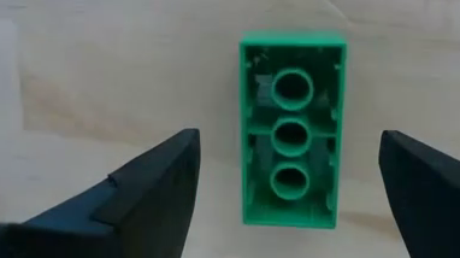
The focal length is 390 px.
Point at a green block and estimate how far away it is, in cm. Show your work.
Position in the image: (290, 63)
Edge pixels: (241, 130), (341, 130)
Apparent size = 341 - 241 = 100 px
Physical size ≈ 3.3 cm
Distance = focal length * physical size / apparent size = 390 * 3.3 / 100 = 12.9 cm
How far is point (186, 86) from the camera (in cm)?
15.6
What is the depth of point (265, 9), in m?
0.144
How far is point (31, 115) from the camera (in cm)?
16.7
